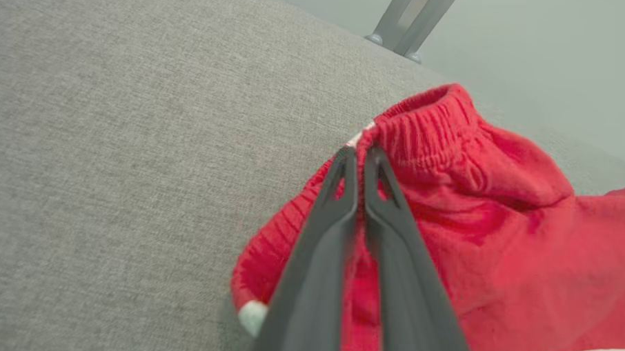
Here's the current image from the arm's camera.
Compared with the point at 283,121, is the point at 578,99 closer to the camera? Yes or no?
no
depth of the point at 46,201
The depth is 0.134 m.
Nearer to camera: the point at 588,121, or the point at 150,349?
The point at 150,349 is closest.
Along the viewing direction, how far away is the point at 76,156?
Roughly 0.146 m from the viewpoint.
what is distance of the point at 369,107 to the camera
The depth is 0.240 m.
How much is the distance from the point at 46,201 to the point at 588,121?
They're about 0.972 m apart.
how far apart the point at 283,121 and the point at 150,349
Roughly 0.124 m.
